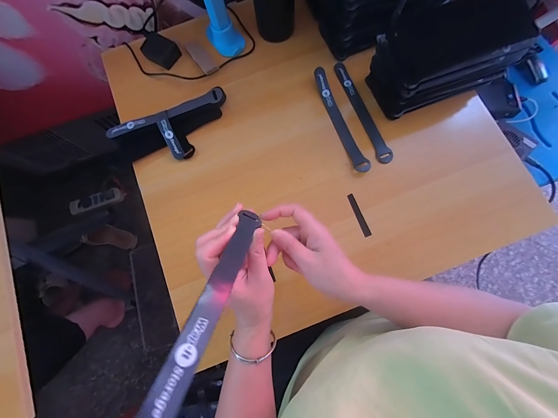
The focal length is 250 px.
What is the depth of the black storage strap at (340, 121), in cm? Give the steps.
Endpoints: (314, 70), (364, 172)
Actual size ≈ 18.8 cm
Size in the image = √((364 - 314)² + (172 - 70)²) = 114 px
Distance from the camera = focal length · actual size / size in the image = 250 · 18.8 / 114 = 41.2 cm
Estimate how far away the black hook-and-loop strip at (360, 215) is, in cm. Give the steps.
Endpoints: (349, 194), (368, 236)
Actual size ≈ 7.2 cm
Size in the image = √((368 - 349)² + (236 - 194)²) = 46 px
Distance from the camera = focal length · actual size / size in the image = 250 · 7.2 / 46 = 39.1 cm
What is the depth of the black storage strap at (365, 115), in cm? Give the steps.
Endpoints: (338, 62), (388, 162)
Actual size ≈ 19.0 cm
Size in the image = √((388 - 338)² + (162 - 62)²) = 112 px
Distance from the camera = focal length · actual size / size in the image = 250 · 19.0 / 112 = 42.4 cm
